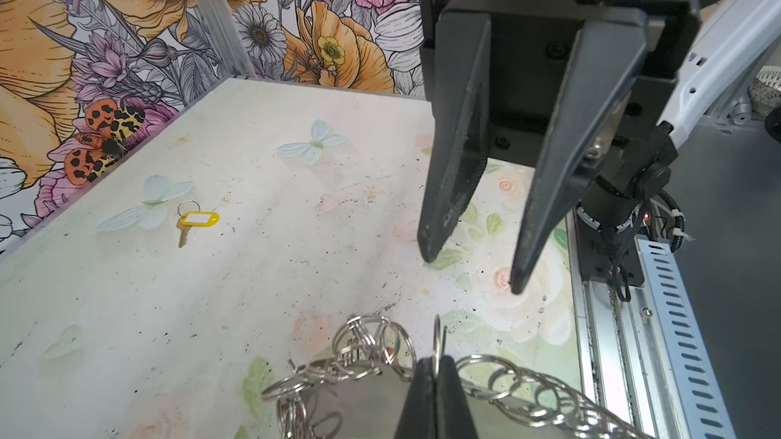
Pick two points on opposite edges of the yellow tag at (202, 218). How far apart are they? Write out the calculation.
Real span ≈ 5.1 cm
Endpoints: (182, 218), (218, 219)
Span in the image = √((218 − 182)² + (219 − 218)²) = 36 px
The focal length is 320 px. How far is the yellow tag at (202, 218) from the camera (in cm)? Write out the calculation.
Depth = focal length × real span ÷ span in the image = 320 × 5.1 ÷ 36 = 45.3 cm
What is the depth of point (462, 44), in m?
0.109
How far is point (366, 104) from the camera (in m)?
0.645
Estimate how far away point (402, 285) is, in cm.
38.8
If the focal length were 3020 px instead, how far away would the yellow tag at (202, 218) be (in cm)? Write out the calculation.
Depth = focal length × real span ÷ span in the image = 3020 × 5.1 ÷ 36 = 427.8 cm
